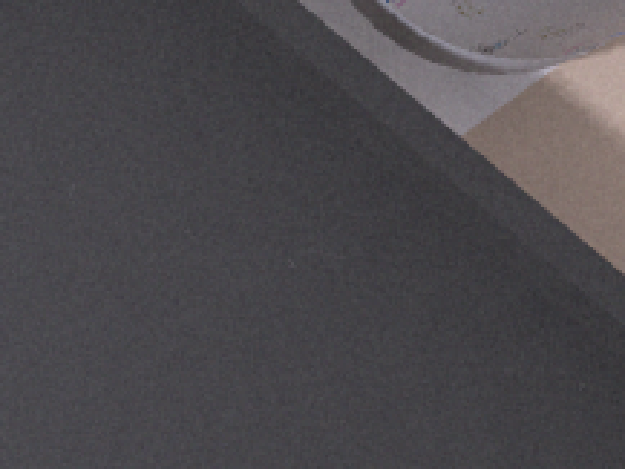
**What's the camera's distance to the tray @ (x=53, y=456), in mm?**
203 millimeters

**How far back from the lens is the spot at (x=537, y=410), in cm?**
21.3 centimeters

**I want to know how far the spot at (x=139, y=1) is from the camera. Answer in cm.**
20.7 centimeters

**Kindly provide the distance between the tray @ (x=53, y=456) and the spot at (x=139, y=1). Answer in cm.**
7.2 centimeters

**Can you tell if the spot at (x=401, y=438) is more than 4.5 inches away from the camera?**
yes

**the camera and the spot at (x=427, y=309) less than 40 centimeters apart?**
yes

